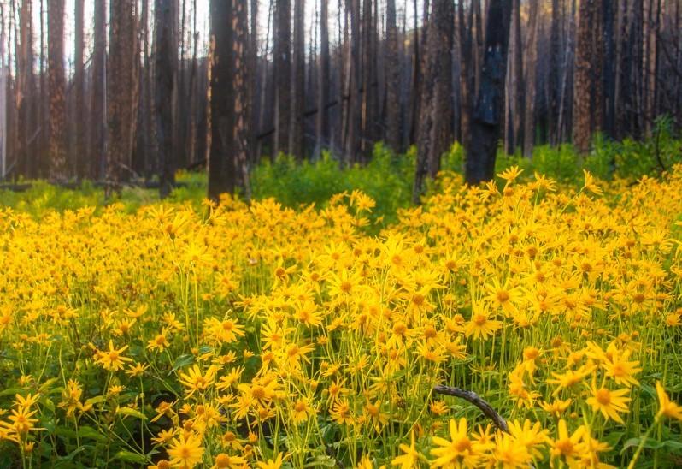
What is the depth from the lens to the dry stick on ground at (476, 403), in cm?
164.4
